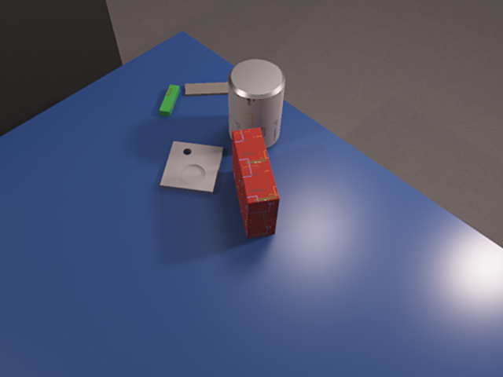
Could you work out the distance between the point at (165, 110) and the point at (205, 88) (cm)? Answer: around 8 cm
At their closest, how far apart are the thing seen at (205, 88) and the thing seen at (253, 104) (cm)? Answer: around 5 cm
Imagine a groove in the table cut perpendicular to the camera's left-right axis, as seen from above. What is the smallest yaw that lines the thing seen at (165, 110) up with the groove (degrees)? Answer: around 9°
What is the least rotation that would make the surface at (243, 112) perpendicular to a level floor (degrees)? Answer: around 0°
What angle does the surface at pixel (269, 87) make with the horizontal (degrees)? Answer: around 1°
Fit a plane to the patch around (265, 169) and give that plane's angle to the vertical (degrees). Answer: around 90°
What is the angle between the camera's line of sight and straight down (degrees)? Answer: around 34°
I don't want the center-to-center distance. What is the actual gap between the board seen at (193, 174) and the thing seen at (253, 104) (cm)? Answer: around 2 cm
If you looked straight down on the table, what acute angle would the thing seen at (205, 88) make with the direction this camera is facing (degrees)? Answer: around 83°
